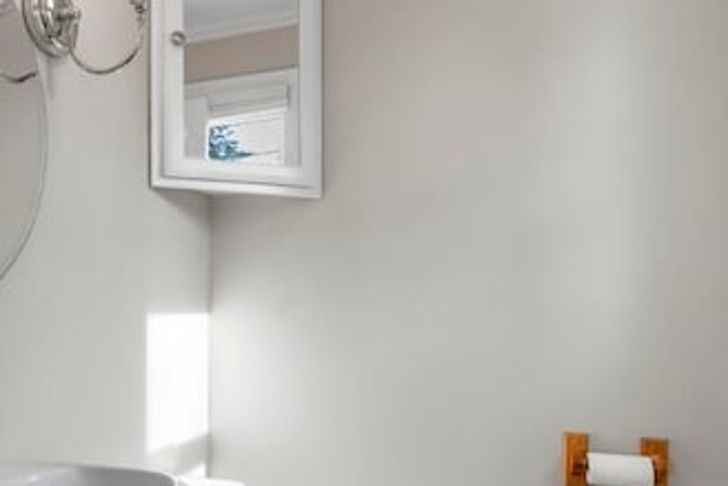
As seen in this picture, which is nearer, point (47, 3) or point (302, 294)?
point (47, 3)

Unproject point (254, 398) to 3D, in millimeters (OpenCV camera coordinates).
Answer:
(-305, 432, 1921)

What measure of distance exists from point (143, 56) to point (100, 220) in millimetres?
441

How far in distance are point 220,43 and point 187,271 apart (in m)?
0.59

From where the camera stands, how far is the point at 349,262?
1899mm

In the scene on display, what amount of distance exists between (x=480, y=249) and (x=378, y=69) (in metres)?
0.54

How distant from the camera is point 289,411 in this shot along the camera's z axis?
6.23ft

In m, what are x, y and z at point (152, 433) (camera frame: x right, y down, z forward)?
(-0.51, 0.46, 1.65)

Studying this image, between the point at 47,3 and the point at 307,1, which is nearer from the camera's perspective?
the point at 47,3

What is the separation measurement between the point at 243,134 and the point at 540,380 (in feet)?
3.14

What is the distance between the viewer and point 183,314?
1.83 metres

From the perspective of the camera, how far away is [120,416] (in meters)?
1.53

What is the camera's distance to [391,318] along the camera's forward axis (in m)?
1.86

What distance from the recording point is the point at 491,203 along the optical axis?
72.0 inches

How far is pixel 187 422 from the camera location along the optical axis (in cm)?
182

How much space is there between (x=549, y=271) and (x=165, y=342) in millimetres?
956

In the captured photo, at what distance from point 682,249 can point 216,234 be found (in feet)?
3.78

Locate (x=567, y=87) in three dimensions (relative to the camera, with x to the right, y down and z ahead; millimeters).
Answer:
(470, -360, 1811)

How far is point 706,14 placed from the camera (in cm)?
175

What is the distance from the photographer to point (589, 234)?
5.82 feet
